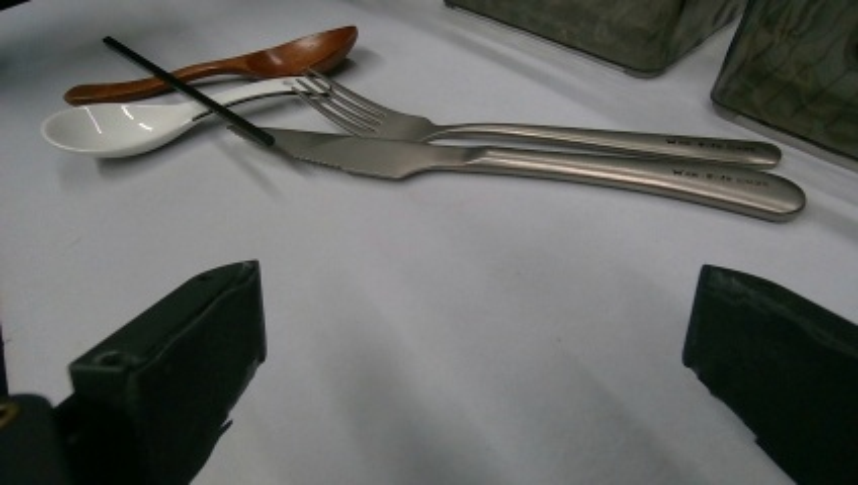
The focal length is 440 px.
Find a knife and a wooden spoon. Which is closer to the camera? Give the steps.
Knife: at (743, 190), depth ≈ 14.3 cm
Wooden spoon: at (316, 51), depth ≈ 22.9 cm
Compare the depths: 14.3 < 22.9
Closer: knife
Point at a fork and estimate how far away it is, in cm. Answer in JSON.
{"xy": [361, 116], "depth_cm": 20.6}
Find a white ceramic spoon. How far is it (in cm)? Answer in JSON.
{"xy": [112, 130], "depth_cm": 21.5}
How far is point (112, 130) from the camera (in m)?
0.21
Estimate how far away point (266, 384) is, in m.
0.13
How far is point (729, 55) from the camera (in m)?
0.16
